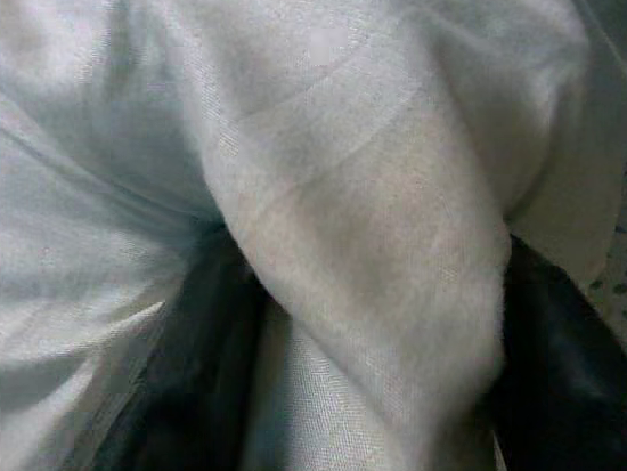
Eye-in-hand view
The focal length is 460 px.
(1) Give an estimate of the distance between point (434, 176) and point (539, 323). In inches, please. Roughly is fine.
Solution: 1
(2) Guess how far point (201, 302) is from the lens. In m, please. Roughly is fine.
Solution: 0.07
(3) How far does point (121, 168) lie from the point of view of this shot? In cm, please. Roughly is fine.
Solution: 8
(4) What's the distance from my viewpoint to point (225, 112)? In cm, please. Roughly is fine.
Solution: 6
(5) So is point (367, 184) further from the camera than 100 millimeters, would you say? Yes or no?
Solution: no
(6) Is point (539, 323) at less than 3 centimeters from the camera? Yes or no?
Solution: no
